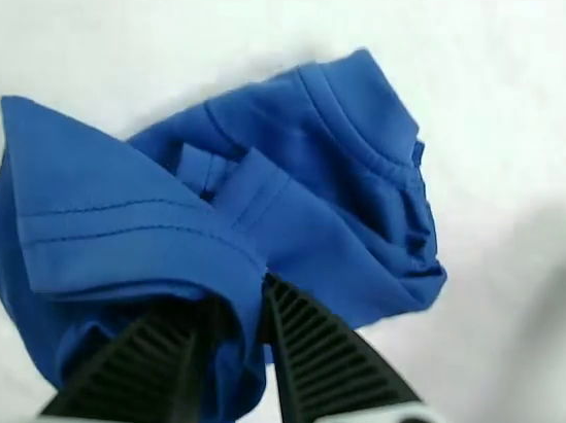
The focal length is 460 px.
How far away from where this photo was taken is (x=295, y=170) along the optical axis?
0.181m

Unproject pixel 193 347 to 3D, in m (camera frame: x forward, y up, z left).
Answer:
(0.098, -0.029, 0.019)

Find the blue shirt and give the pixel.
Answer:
[142,226]

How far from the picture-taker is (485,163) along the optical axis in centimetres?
20.8

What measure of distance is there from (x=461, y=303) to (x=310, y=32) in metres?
0.140

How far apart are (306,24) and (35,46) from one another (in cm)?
11.2

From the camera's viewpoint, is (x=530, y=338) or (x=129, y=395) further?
(x=530, y=338)

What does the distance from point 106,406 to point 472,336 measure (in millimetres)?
192

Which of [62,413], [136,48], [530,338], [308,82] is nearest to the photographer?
[62,413]

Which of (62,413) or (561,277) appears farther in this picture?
(561,277)

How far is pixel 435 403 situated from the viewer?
23.4 cm

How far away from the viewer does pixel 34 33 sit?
189mm

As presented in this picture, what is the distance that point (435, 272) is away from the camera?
0.199 m

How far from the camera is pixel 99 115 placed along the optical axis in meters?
0.198

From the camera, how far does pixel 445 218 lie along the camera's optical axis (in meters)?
0.213

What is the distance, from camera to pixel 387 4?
19.2cm

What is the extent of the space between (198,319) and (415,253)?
11.5 cm

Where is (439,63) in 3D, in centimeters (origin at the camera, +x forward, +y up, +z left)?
(19.8, 6.2, -6.5)
